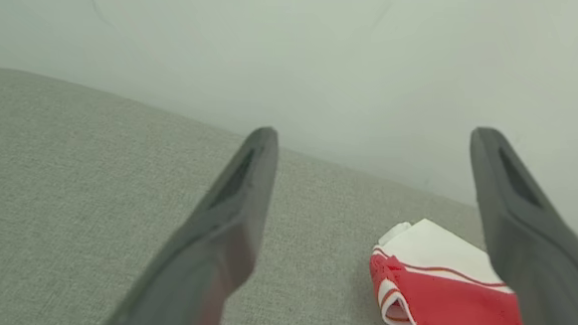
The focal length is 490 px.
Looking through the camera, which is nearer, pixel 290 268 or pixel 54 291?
pixel 54 291

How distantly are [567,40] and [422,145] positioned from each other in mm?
216

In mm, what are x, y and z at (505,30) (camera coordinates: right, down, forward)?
(248, -151, 516)

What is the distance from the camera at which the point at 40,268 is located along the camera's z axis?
28.3 centimetres

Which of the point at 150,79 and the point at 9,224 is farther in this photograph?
the point at 150,79

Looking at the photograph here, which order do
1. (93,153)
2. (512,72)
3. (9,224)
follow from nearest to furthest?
(9,224)
(93,153)
(512,72)

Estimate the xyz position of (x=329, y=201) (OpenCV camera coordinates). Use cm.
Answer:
(3.4, 3.1, 40.5)

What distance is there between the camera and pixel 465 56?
1.760ft

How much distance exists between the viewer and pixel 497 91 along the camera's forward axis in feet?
1.817

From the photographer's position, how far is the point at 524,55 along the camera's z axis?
1.731 ft

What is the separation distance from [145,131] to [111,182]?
0.079 metres

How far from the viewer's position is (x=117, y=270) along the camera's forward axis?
0.293m

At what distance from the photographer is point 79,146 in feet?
1.245

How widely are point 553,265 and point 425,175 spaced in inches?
22.63

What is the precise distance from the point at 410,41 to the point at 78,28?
0.380m

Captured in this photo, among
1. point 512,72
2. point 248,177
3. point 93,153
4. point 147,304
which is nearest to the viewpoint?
point 147,304

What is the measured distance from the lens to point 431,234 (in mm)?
342

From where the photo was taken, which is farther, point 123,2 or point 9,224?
point 123,2

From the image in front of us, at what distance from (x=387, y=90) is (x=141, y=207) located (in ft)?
1.092

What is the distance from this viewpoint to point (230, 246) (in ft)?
0.274

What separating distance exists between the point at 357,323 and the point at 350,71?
33.2 centimetres

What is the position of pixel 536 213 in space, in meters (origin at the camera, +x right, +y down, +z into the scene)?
(0.039, 0.008, 0.074)

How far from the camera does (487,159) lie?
8.7 centimetres
